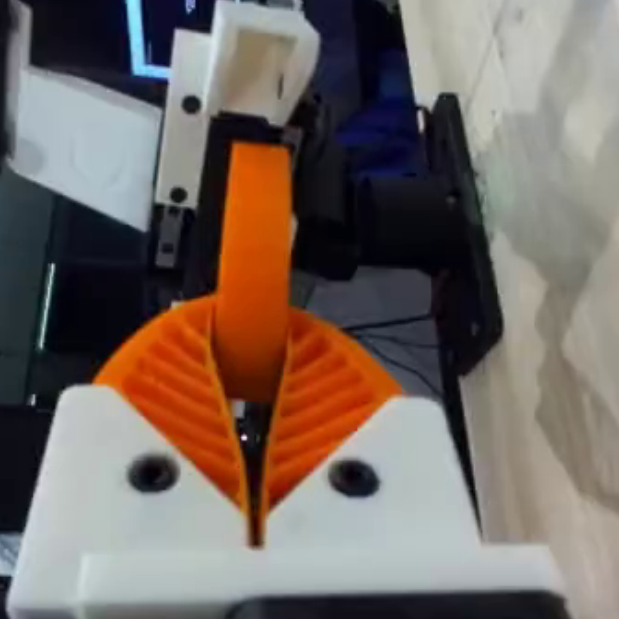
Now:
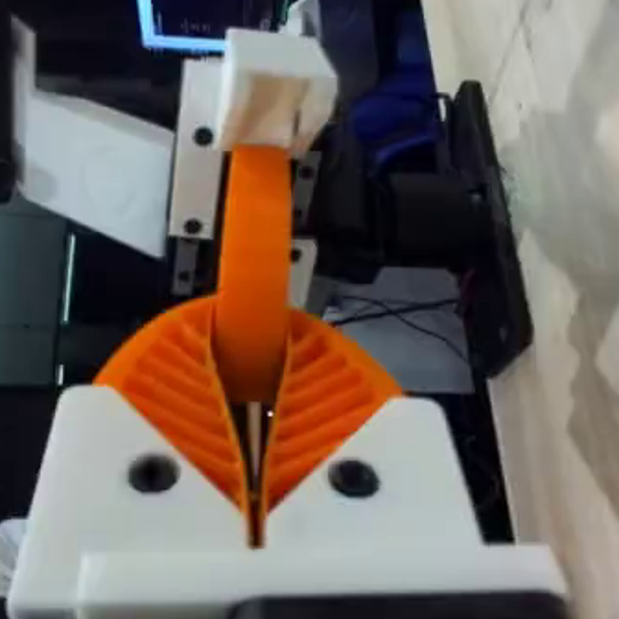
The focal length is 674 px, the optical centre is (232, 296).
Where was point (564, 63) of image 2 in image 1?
[534, 69]
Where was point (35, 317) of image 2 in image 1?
[10, 344]
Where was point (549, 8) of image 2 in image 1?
[521, 19]
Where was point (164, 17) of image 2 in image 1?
[154, 46]
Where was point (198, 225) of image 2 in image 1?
[183, 194]
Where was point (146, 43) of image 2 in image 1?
[136, 72]
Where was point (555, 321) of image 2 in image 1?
[524, 312]
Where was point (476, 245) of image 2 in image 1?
[449, 245]
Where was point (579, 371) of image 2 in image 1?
[546, 358]
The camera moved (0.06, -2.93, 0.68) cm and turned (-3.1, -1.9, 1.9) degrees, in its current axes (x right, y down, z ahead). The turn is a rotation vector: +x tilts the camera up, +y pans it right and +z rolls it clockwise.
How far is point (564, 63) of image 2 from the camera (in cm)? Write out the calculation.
Same point in image 1: (534, 69)
Lens distortion: small
With the camera's turn undone = (534, 69) rotated by (3.1, 1.9, -1.9) degrees = (559, 13)
Shift in y = 13 − 63 = -50 px
Pixels from centre = 13 − 296 = -283 px
Depth = (focal length × move down − pixels from centre × move ahead) / shift = (674 × (-2.93) − (-283) × 0.68) / (-50) = (-1974.82 − (-192.44)) / (-50) = -1782.38 / (-50) = 35.6 cm
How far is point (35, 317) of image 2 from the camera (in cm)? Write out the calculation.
Same point in image 1: (10, 344)
Lens distortion: small
With the camera's turn undone = (10, 344) rotated by (3.1, 1.9, -1.9) degrees = (36, 314)
Shift in y = 314 − 317 = -3 px, too small to triangulate
Depth ≈ 382.2 cm
